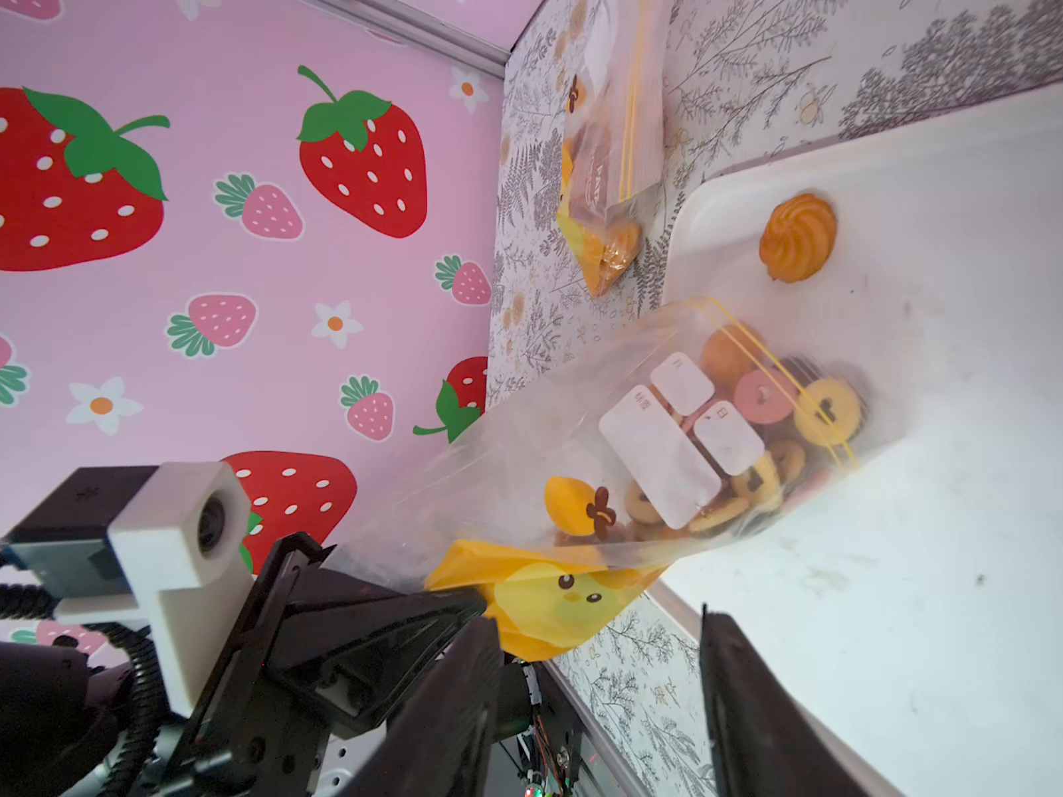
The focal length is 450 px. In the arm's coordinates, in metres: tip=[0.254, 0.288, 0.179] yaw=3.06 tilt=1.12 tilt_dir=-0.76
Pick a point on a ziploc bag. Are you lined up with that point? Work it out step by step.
Ziploc bag: at (611, 145)
Spot straight below the gripper: (947, 560)
Error right in the image ~ -0.117 m
Error up in the image ~ 0.207 m
Image right, in the arm's axes = (cos(yaw), sin(yaw)) = (cos(3.06), sin(3.06)) = (-0.997, 0.082)
Image up, in the arm's axes = (-sin(yaw), cos(yaw)) = (-0.082, -0.997)
Move = error right * image right + error up * image up = -0.117 * (-0.997, 0.082) + 0.207 * (-0.082, -0.997) = (0.100, -0.216) m
Target = tip + move = (0.254, 0.288) + (0.100, -0.216) = (0.354, 0.072) m
Length of the move = sqrt(0.100**2 + (-0.216)**2) = 0.238 m
Lined up (within 0.02 m)? 0.238 >= 0.02, so no
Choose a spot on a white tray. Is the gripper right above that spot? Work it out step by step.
White tray: at (992, 607)
Spot straight below the gripper: (947, 560)
Error right in the image ~ 0.013 m
Error up in the image ~ -0.014 m
Image right, in the arm's axes = (cos(yaw), sin(yaw)) = (cos(3.06), sin(3.06)) = (-0.997, 0.082)
Image up, in the arm's axes = (-sin(yaw), cos(yaw)) = (-0.082, -0.997)
Move = error right * image right + error up * image up = 0.013 * (-0.997, 0.082) + (-0.014) * (-0.082, -0.997) = (-0.012, 0.015) m
Target = tip + move = (0.254, 0.288) + (-0.012, 0.015) = (0.242, 0.303) m
Length of the move = sqrt((-0.012)**2 + 0.015**2) = 0.019 m
Lined up (within 0.02 m)? 0.019 < 0.02, so yes
